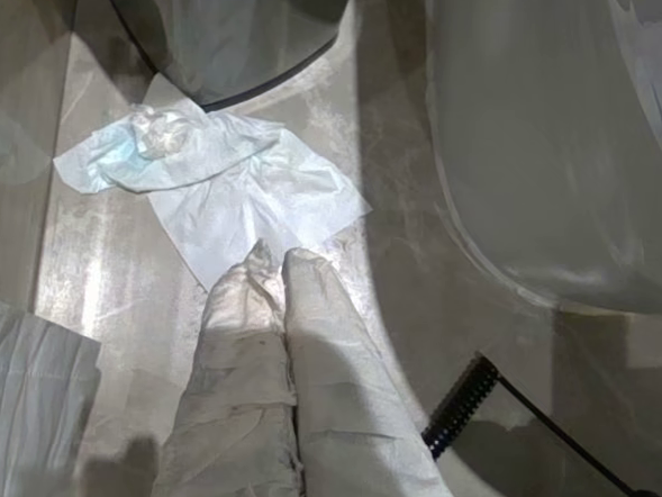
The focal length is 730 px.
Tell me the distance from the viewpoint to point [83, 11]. 70.7 centimeters
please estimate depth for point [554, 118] 53.6 centimeters
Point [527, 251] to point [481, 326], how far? 8.6 centimeters
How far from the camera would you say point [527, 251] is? 66.4 centimeters
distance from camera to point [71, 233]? 65.4 centimeters
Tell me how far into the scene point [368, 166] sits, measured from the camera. 71.6 centimeters
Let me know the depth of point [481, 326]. 70.6 centimeters
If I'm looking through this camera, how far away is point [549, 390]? 70.5 centimeters
